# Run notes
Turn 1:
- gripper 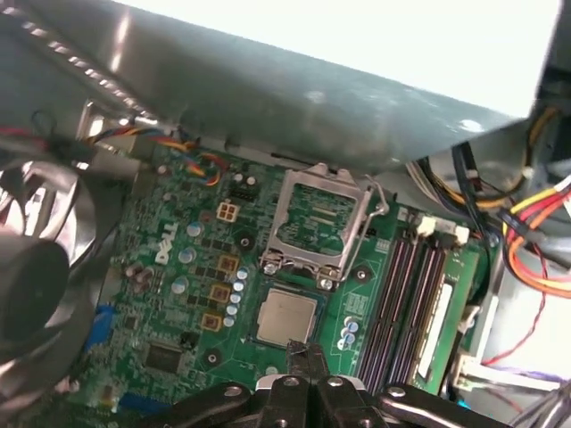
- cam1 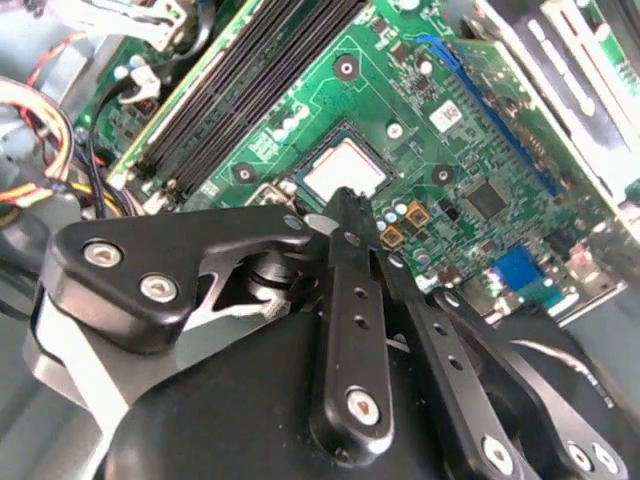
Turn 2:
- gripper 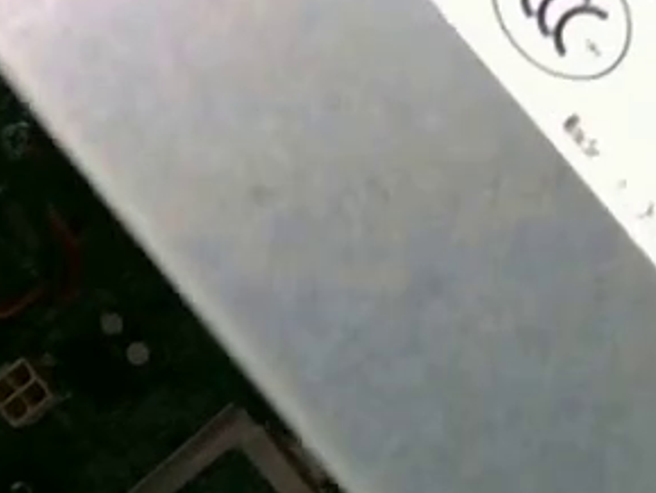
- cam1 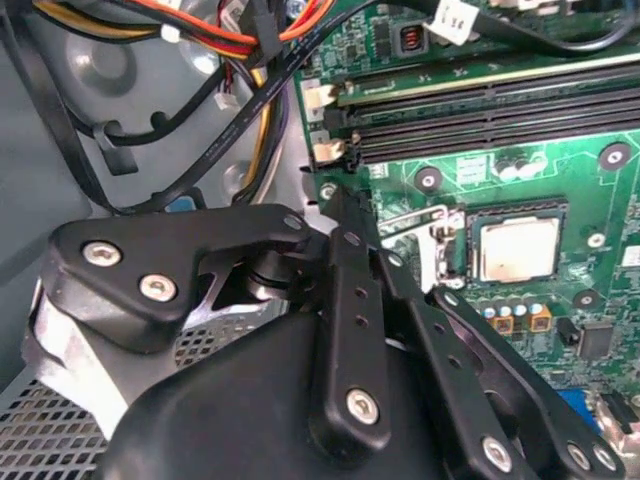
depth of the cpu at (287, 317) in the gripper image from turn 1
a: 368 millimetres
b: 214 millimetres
b
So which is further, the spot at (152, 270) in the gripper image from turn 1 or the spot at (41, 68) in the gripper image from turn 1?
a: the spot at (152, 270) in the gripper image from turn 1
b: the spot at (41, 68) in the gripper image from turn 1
a
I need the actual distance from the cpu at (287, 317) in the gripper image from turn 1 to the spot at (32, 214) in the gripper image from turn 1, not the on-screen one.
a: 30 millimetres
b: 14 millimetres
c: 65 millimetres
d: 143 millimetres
d
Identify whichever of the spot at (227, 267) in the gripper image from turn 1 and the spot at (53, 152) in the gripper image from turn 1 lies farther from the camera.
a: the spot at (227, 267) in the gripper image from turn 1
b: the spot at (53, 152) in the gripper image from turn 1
a
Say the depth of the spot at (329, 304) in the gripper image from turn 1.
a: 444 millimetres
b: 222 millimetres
b
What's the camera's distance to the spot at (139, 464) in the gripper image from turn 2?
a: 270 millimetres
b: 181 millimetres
b
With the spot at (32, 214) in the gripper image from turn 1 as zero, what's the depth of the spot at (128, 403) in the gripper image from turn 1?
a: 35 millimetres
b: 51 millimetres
b
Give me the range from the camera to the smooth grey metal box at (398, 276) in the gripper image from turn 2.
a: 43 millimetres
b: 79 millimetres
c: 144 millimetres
a
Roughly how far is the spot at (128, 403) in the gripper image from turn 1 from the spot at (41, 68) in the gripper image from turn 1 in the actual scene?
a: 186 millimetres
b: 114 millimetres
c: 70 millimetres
a
